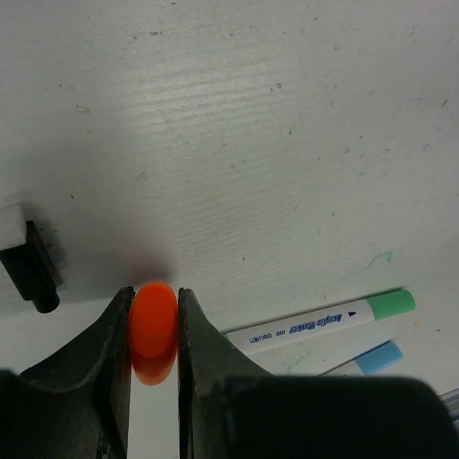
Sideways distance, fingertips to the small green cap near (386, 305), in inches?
right 4.9
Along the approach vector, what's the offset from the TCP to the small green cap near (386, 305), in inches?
1.1
